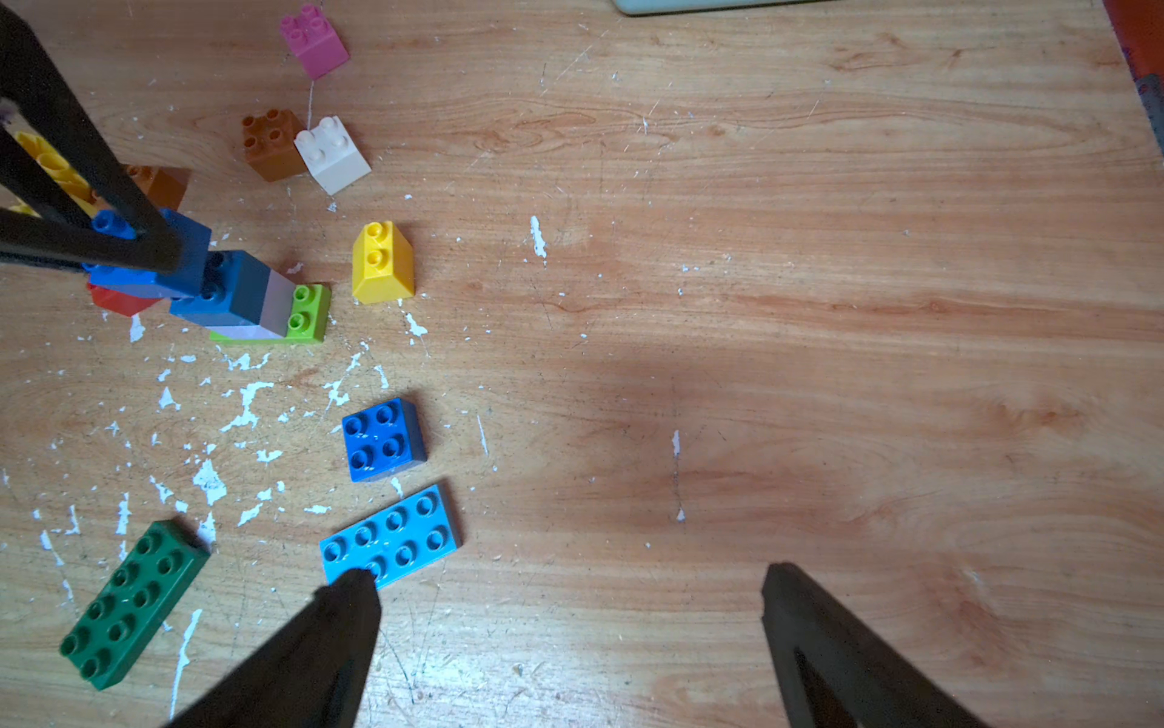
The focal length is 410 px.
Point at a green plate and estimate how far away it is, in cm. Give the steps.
Pixel: (132, 599)
Edge pixels: (107, 583), (161, 624)
Span in pixels = √((161 - 107)² + (624 - 583)²) = 68 px
Physical span ≈ 3.2 cm
Distance from the camera = focal length · physical span / span in pixels = 410 · 3.2 / 68 = 19.3 cm
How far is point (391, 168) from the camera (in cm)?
27.5
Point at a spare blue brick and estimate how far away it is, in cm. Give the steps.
Pixel: (382, 438)
Edge pixels: (374, 406), (390, 473)
Span in pixels = √((390 - 374)² + (473 - 406)²) = 69 px
Physical span ≈ 3.3 cm
Distance from the camera = focal length · physical span / span in pixels = 410 · 3.3 / 69 = 19.6 cm
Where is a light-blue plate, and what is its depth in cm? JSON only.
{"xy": [390, 535], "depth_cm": 20.4}
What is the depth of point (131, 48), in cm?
31.9
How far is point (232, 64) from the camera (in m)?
0.310
